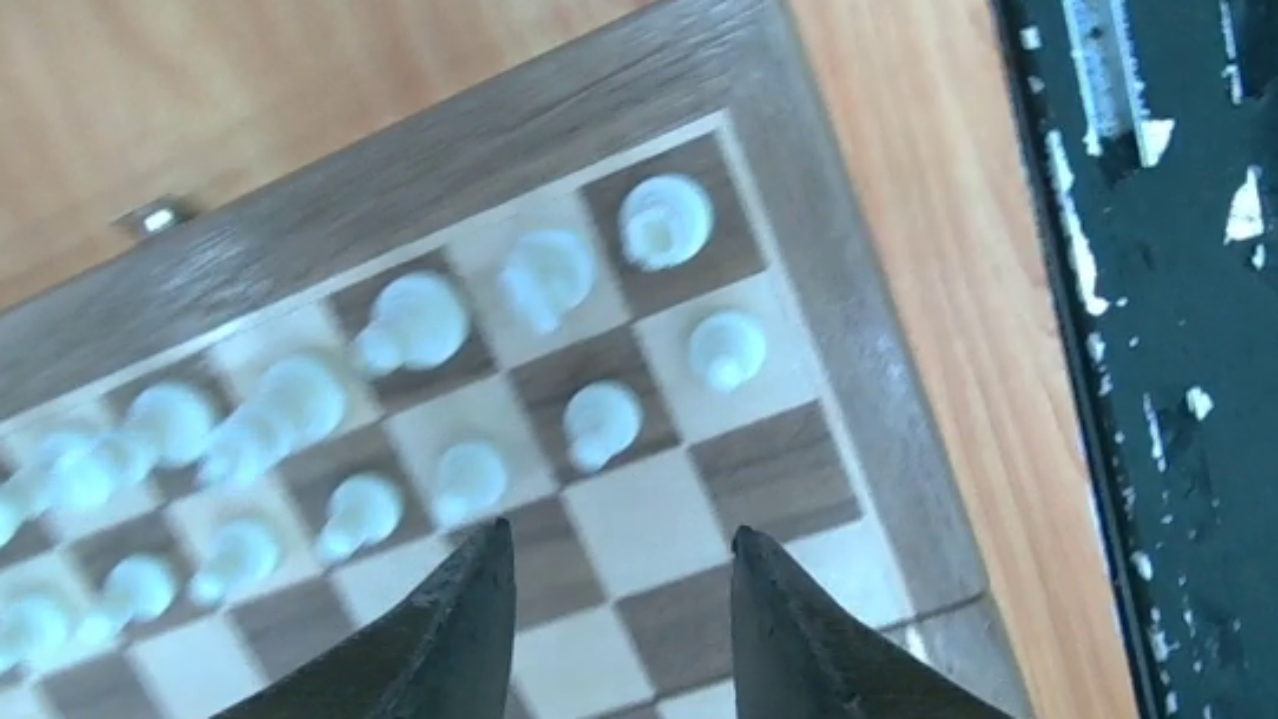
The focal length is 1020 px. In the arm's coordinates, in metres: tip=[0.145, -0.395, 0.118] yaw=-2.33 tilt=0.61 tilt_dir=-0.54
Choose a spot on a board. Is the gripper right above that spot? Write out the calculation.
Board: pixel (802, 458)
Spot straight below the gripper: (674, 404)
Error right in the image ≈ 0.029 m
Error up in the image ≈ -0.011 m
Image right, in the arm's axes = (cos(yaw), sin(yaw)) = (cos(-2.33), sin(-2.33)) = (-0.688, -0.725)
Image up, in the arm's axes = (-sin(yaw), cos(yaw)) = (0.725, -0.688)
Move = error right × image right + error up × image up = 0.029 × (-0.688, -0.725) + (-0.011) × (0.725, -0.688) = (-0.028, -0.013) m
Target = tip + move = (0.145, -0.395) + (-0.028, -0.013) = (0.117, -0.408) m
Distance to move = √((-0.028)² + (-0.013)²) = 0.031 m
Lined up (within 0.02 m)? 0.031 ≥ 0.02, so no
